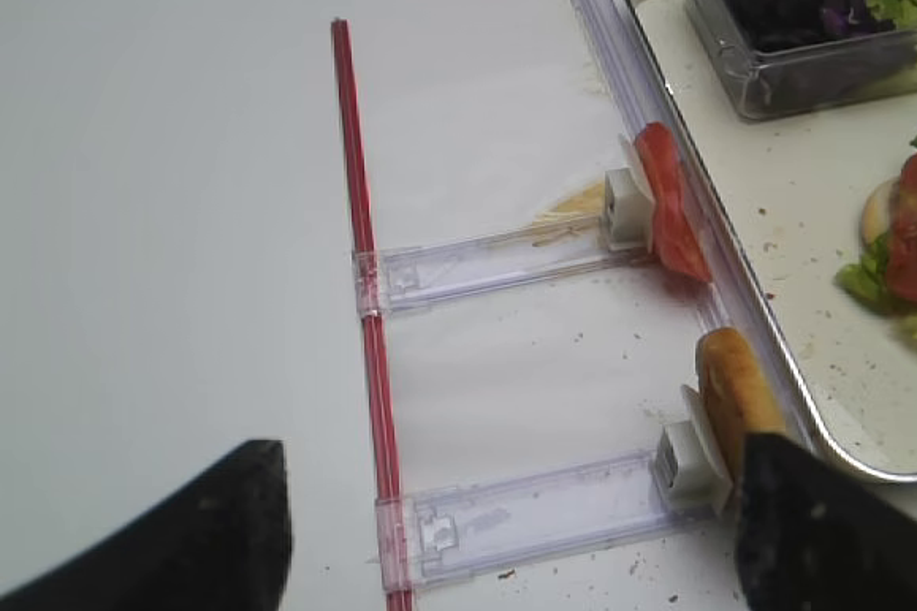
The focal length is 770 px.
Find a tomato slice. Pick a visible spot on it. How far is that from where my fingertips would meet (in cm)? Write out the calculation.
Where the fingertips would meet: at (515, 489), depth ~ 12.1 cm
Tomato slice: at (677, 246), depth ~ 36.0 cm
Ahead = object depth - fingertip depth = 36.0 - 12.1 = 23.9 cm
Right of the fingertips ~ 7.7 cm
Down from the fingertips ~ -5.8 cm
Total distance = sqrt(ahead**2 + right**2 + down**2) = sqrt(23.9**2 + 7.7**2 + (-5.8)**2) = 25.8 cm
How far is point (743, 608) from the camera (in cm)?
30.7
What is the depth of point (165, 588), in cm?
8.1
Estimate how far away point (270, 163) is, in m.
0.460
